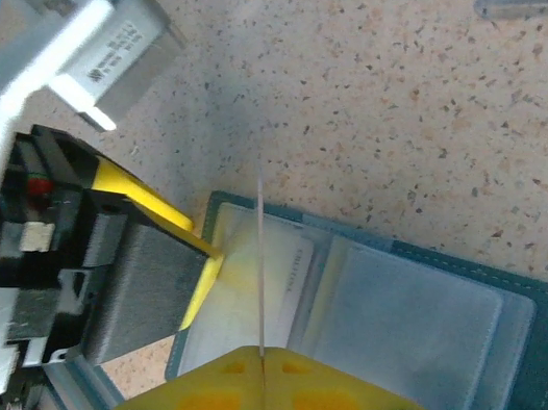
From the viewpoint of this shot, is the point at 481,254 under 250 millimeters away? yes
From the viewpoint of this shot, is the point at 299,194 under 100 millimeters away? no
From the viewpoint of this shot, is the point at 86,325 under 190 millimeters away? yes
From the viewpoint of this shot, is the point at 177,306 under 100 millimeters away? no
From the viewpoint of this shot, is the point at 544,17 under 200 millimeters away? yes
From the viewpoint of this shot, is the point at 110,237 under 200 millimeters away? yes
